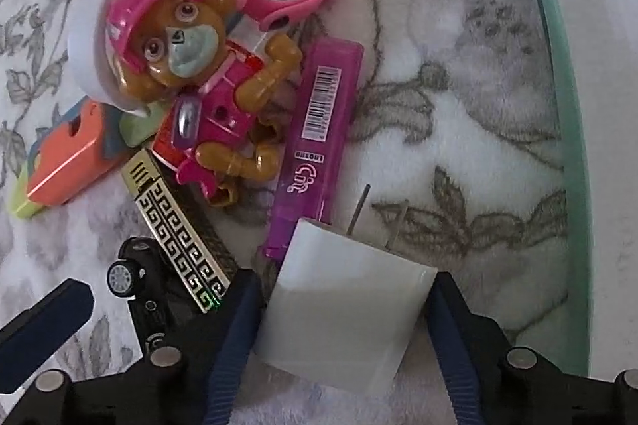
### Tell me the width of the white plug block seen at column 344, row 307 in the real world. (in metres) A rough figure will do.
Approx. 0.04 metres.

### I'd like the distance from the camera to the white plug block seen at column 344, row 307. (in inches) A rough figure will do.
Approx. 4 inches.

